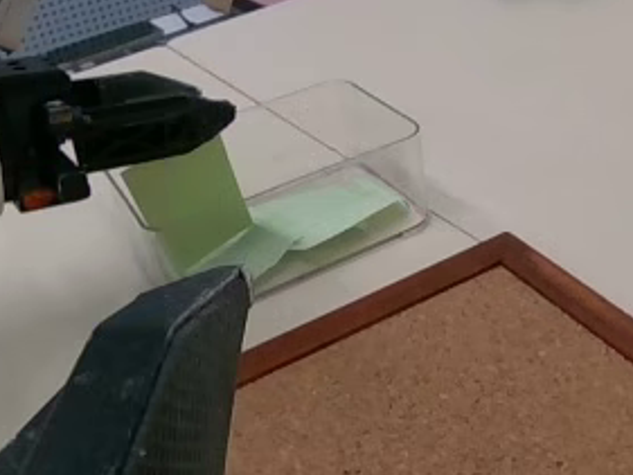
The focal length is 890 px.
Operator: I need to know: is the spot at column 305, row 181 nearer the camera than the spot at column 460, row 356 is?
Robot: no
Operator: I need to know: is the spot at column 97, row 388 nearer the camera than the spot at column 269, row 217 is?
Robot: yes
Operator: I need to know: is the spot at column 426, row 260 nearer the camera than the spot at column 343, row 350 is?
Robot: no
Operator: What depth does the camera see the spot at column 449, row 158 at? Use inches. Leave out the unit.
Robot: 20.7
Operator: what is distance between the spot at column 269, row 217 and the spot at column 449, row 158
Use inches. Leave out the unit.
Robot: 4.7
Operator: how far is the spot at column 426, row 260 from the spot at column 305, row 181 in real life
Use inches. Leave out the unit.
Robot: 3.3
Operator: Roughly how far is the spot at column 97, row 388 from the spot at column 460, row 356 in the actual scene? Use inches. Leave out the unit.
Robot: 11.8
